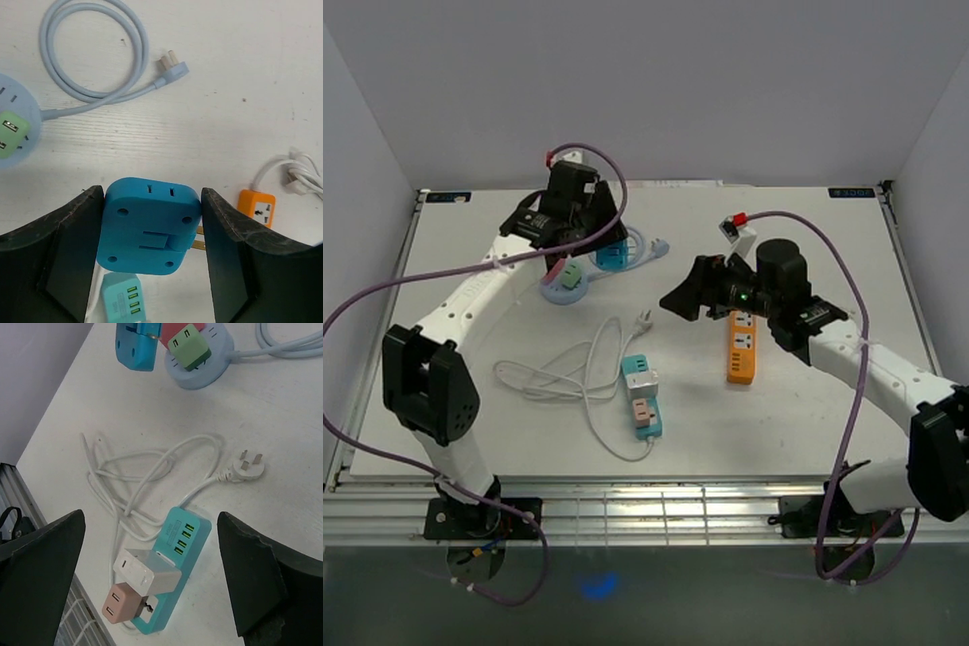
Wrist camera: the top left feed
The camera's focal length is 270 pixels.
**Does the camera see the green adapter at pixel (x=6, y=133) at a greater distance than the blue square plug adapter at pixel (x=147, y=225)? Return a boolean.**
true

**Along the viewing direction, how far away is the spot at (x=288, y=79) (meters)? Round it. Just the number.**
0.46

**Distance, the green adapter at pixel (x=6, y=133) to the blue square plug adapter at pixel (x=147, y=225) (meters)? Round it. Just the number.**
0.17

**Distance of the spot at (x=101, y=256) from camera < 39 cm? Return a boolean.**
true

